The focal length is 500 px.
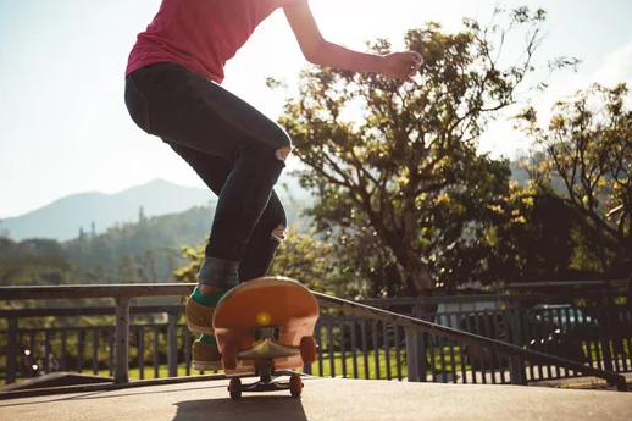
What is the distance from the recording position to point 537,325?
10.0 meters

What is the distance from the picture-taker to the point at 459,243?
3536cm

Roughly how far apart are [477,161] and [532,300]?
12.0 m

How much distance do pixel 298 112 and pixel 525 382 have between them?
1528 cm

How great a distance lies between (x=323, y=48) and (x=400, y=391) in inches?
59.1

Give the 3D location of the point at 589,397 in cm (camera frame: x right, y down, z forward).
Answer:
(78, 53, 147)

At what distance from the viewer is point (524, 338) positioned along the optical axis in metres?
9.70

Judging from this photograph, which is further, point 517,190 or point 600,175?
point 517,190

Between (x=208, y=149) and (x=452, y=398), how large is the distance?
122 centimetres

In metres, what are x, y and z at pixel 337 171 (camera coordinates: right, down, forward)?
(0.92, -1.71, 22.00)

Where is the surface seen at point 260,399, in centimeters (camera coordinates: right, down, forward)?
(-21, 70, 189)

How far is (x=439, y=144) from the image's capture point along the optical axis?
20.8 metres

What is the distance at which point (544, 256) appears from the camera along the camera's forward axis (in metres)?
35.4

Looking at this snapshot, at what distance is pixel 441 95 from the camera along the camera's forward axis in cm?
2003

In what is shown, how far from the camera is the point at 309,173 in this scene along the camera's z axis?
24296 mm

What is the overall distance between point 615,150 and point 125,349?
2372cm

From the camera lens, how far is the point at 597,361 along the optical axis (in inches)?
435

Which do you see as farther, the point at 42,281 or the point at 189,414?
the point at 42,281

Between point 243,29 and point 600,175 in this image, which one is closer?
point 243,29

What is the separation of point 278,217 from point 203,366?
701 millimetres

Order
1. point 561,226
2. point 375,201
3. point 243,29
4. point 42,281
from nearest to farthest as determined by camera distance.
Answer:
point 243,29 → point 375,201 → point 561,226 → point 42,281

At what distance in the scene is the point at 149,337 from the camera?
1301 inches

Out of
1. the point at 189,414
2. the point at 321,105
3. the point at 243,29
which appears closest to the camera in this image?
the point at 189,414
